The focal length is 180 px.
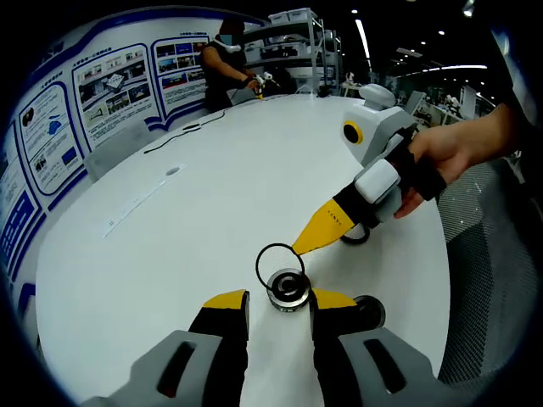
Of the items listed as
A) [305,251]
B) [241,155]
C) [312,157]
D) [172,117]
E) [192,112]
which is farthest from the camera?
[192,112]

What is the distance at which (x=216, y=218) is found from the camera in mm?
266

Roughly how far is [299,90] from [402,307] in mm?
2646

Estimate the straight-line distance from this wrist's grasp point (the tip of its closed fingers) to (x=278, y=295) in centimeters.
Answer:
4.1

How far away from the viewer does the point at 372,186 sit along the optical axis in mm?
113

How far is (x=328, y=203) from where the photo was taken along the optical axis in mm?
129

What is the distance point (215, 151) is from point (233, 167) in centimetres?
14.3

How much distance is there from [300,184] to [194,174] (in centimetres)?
25.0

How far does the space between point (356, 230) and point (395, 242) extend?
59mm

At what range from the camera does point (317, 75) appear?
70.72 inches

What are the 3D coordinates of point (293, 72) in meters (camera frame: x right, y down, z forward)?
(0.323, -2.464, 2.573)

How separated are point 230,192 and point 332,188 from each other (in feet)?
0.583

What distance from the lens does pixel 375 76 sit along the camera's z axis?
3681 millimetres

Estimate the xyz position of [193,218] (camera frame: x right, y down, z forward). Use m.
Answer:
(-0.135, 0.017, 0.270)

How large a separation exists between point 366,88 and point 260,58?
2.756m

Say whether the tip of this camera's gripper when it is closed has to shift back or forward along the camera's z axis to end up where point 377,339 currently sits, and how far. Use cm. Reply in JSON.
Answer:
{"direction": "back", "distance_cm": 6.6}

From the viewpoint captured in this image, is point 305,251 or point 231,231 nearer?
point 305,251

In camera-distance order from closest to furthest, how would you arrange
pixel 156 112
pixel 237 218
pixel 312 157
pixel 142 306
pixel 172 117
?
pixel 142 306
pixel 237 218
pixel 312 157
pixel 156 112
pixel 172 117

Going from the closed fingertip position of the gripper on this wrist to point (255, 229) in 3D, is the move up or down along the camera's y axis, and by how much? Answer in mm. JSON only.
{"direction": "up", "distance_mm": 30}

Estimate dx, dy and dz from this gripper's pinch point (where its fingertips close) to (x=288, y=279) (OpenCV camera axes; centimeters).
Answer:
(0.9, 0.9, 4.5)

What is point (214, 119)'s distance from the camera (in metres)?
0.873

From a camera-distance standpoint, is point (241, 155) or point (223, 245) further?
point (241, 155)

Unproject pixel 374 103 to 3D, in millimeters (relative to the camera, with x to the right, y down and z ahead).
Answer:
(106, -112, 148)

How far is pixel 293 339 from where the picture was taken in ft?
0.433

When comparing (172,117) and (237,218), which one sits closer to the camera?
(237,218)

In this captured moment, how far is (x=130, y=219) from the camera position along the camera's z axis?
0.939 feet

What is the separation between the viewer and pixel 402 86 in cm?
336.5
